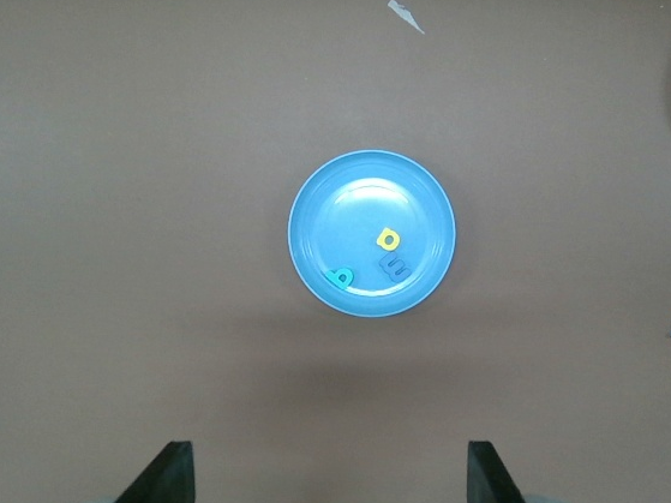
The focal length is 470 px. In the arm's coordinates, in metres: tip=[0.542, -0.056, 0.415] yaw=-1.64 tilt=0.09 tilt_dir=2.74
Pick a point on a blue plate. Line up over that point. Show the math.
Blue plate: pixel (372, 228)
Going straight down, the gripper lands at: (362, 268)
Error right in the picture ~ 0.014 m
Error up in the picture ~ 0.048 m
Picture right, in the arm's axes = (cos(yaw), sin(yaw)) = (cos(-1.64), sin(-1.64)) = (-0.069, -0.998)
Picture up, in the arm's axes = (-sin(yaw), cos(yaw)) = (0.998, -0.069)
Move = error right * picture right + error up * picture up = 0.014 * (-0.069, -0.998) + 0.048 * (0.998, -0.069) = (0.047, -0.017) m
Target = tip + move = (0.542, -0.056) + (0.047, -0.017) = (0.589, -0.073) m
Length of the move = sqrt(0.047**2 + (-0.017)**2) = 0.050 m
Lined up before the move (within 0.02 m)? 0.050 >= 0.02, so no
